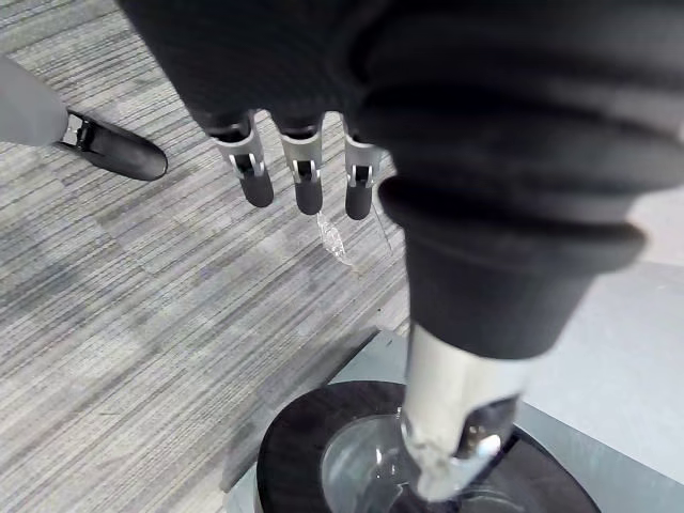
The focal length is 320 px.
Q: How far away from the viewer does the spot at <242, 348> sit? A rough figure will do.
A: The depth of the spot at <242, 348> is 27 inches.
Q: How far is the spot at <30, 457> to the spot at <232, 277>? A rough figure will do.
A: The distance of the spot at <30, 457> from the spot at <232, 277> is about 17 inches.
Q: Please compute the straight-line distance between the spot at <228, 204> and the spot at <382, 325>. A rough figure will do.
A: The segment joining the spot at <228, 204> and the spot at <382, 325> has a length of 21 inches.
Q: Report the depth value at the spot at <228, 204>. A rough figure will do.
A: Measured from the camera, the spot at <228, 204> is 24 inches away.
